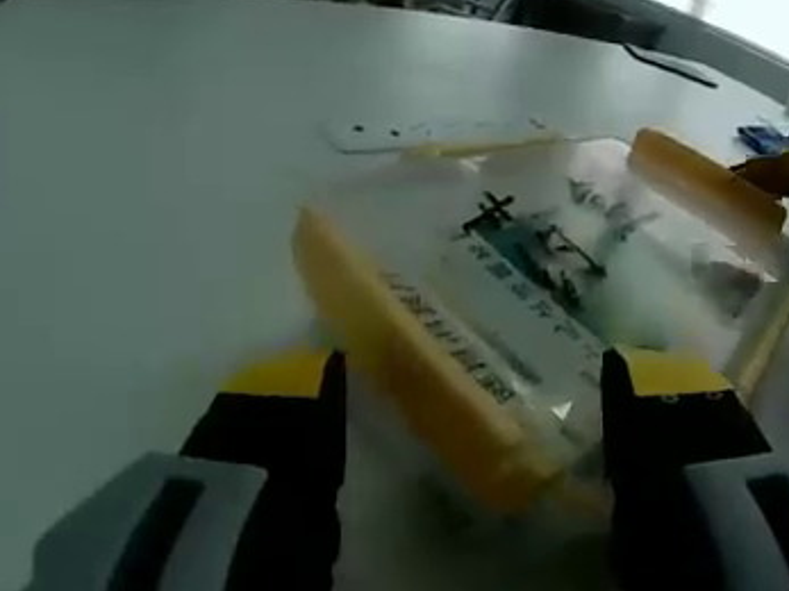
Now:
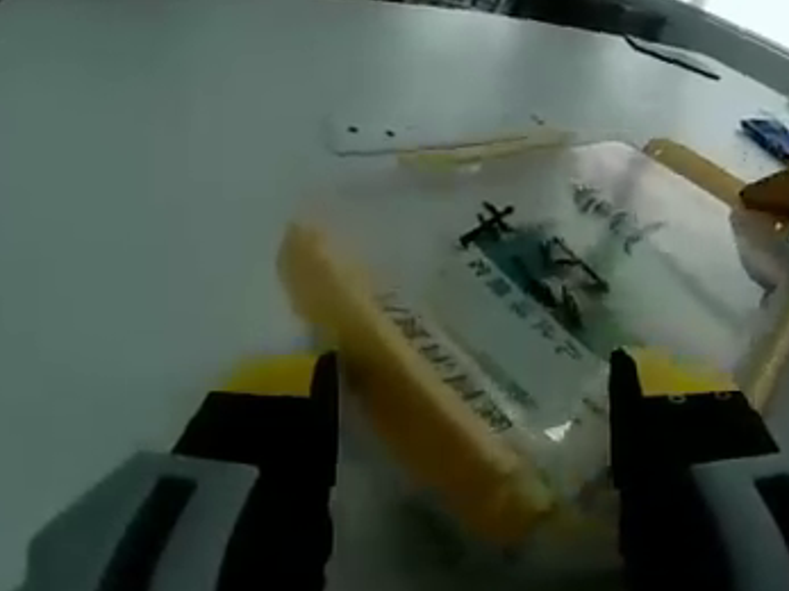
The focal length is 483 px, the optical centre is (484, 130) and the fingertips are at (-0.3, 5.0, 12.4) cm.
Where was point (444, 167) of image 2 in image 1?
[446, 160]
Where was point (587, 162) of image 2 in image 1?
[583, 158]
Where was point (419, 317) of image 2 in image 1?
[424, 295]
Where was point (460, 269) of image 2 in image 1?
[461, 254]
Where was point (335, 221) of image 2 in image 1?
[341, 209]
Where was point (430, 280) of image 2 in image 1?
[433, 264]
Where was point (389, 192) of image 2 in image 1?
[393, 183]
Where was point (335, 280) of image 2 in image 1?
[343, 260]
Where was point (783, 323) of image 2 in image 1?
[774, 313]
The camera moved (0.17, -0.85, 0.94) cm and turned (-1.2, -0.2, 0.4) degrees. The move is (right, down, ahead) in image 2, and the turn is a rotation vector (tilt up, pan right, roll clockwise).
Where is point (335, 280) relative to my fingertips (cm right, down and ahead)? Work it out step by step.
Same point in image 1: (343, 260)
Lens distortion: too large to triangulate
Estimated depth ≈ 13.5 cm
Right of the camera ≈ -4.5 cm
Down from the camera ≈ 4.5 cm
From the fingertips = (right, down, depth) - fingertips = (-4.5, 4.5, 13.5) - (-0.3, 5.0, 12.4) = (-4.2, -0.5, 1.1) cm
Is that point where the fingertips would close? maybe
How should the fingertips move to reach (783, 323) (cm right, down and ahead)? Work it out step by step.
Same point in image 1: (774, 313)
Lens distortion: too large to triangulate
Estimated depth ≈ 16.5 cm
Right of the camera ≈ 12.7 cm
Down from the camera ≈ 8.2 cm
From the fingertips = (right, down, depth) - fingertips = (12.7, 8.2, 16.5) - (-0.3, 5.0, 12.4) = (13.0, 3.2, 4.1) cm
Is that point where the fingertips would close? no
